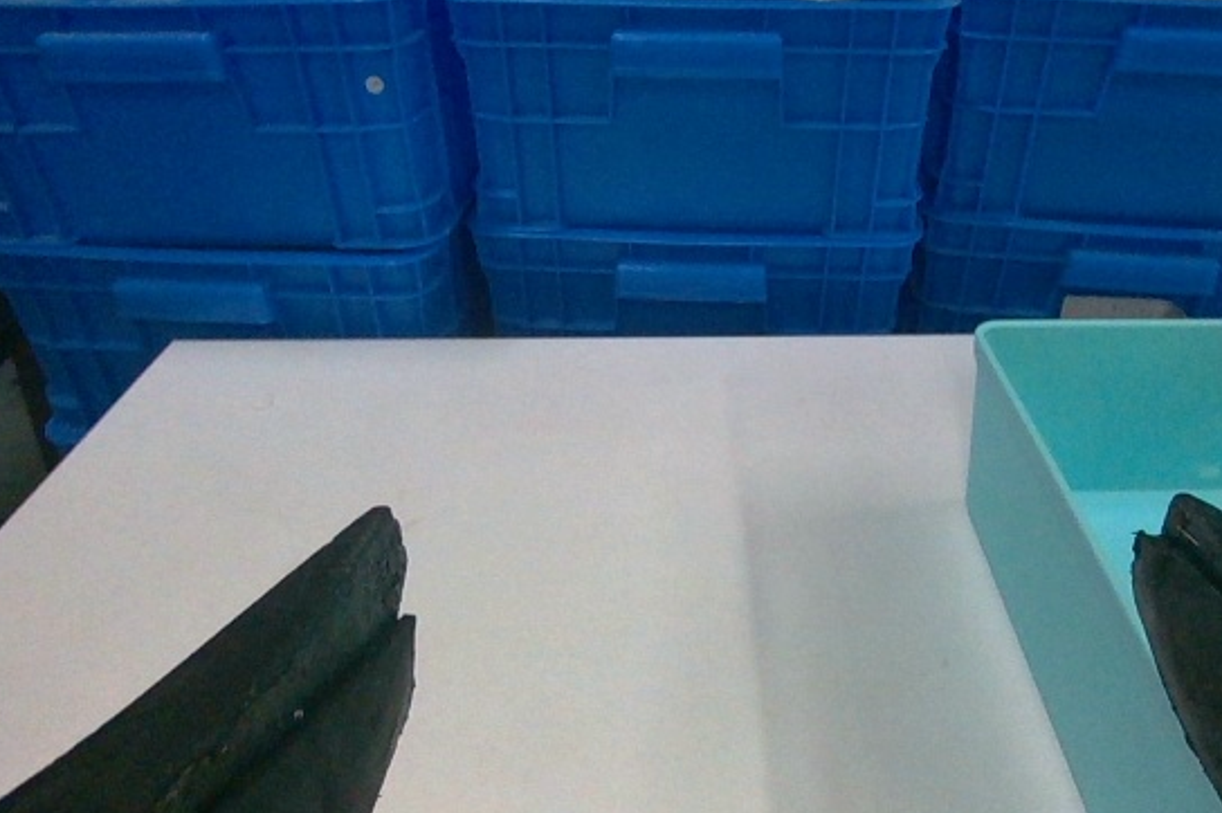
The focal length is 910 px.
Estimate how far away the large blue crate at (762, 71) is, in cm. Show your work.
Physical size ≈ 28.9 cm
Edges: (468, 71), (931, 71)
Size in the image = 931 − 468 = 463 px
Depth = focal length × physical size ÷ size in the image = 910 × 28.9 ÷ 463 = 56.8 cm
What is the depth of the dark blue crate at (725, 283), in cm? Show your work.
Physical size ≈ 29.2 cm
Edges: (487, 279), (900, 287)
Size in the image = √((900 − 487)² + (287 − 279)²) = 413 px
Depth = focal length × physical size ÷ size in the image = 910 × 29.2 ÷ 413 = 64.3 cm
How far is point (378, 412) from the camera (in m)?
0.53
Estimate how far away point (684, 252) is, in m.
0.62
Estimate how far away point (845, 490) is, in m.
0.47
